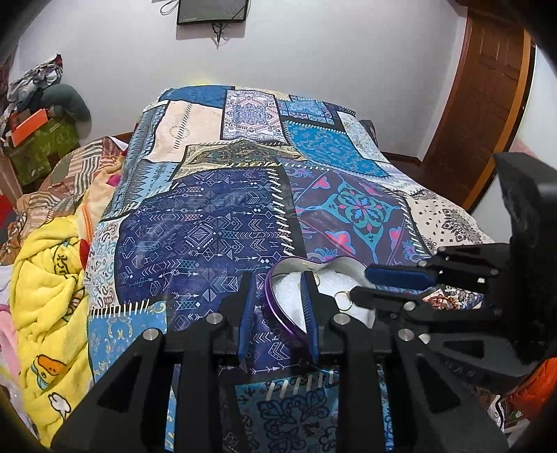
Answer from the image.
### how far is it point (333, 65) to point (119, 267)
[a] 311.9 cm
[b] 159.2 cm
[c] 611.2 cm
b

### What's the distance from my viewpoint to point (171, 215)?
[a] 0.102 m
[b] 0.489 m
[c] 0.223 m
c

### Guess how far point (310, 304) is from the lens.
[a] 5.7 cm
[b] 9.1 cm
b

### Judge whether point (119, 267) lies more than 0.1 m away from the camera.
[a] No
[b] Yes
b

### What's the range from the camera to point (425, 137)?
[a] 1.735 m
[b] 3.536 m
a

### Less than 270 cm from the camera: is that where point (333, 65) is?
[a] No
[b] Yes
b

